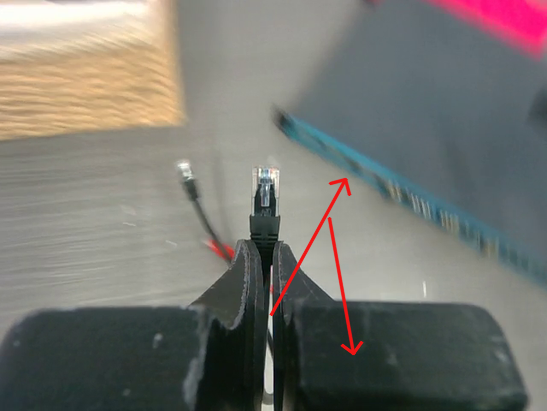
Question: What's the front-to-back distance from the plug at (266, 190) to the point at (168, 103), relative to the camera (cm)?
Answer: 25.8

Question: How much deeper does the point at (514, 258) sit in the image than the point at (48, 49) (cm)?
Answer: 7.9

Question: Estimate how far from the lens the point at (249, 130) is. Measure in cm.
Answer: 42.7

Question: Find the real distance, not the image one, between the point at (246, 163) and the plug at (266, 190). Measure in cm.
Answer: 27.7

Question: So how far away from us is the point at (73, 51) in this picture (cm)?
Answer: 29.8

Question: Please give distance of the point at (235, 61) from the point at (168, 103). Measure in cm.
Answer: 11.6

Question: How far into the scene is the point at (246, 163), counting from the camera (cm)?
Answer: 41.6

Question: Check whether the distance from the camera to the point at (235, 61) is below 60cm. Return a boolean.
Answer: True

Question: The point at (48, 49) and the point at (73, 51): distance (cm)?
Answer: 1.9

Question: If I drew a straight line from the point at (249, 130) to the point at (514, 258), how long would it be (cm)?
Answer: 34.0

